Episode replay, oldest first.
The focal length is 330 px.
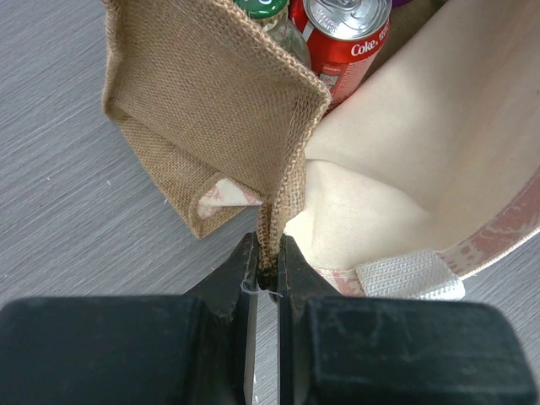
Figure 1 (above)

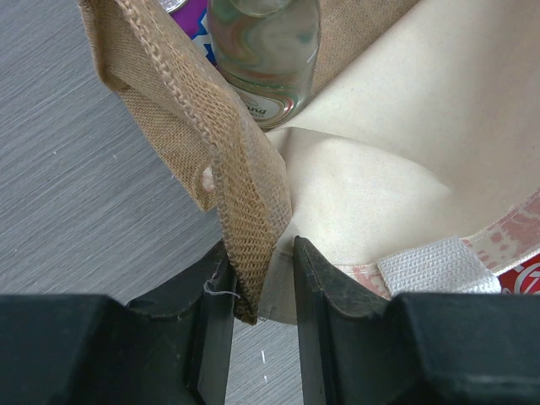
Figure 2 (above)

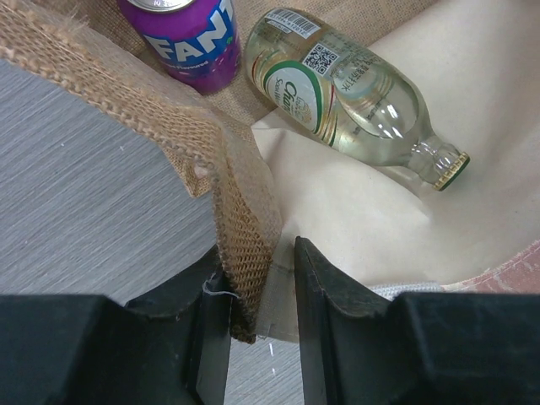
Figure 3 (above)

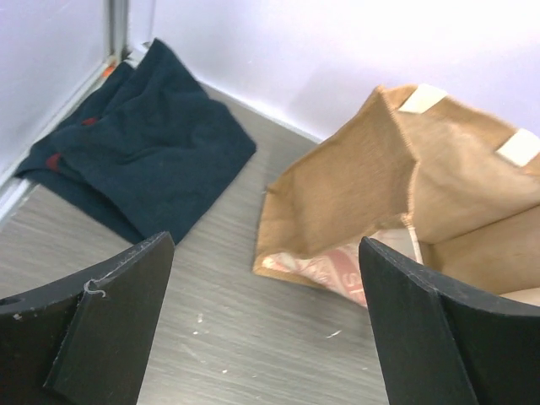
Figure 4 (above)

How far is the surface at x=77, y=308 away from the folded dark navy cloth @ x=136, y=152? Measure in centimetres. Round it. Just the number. 38
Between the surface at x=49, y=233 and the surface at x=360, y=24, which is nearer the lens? surface at x=49, y=233
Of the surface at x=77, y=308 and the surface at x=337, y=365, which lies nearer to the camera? surface at x=77, y=308
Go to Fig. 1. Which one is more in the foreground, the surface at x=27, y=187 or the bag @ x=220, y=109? bag @ x=220, y=109
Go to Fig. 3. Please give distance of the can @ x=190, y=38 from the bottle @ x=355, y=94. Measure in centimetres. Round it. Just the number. 10
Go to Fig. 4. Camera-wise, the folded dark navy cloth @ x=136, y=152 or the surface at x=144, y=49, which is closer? folded dark navy cloth @ x=136, y=152
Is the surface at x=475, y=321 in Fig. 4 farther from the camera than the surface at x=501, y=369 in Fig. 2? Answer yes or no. yes
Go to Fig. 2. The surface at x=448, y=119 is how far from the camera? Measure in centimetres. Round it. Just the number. 22
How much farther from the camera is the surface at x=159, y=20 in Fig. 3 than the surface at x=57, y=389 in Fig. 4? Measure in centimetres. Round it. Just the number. 10
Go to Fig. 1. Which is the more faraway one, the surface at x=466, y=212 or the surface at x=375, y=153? surface at x=375, y=153
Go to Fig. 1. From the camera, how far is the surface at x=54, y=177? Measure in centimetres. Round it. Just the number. 29
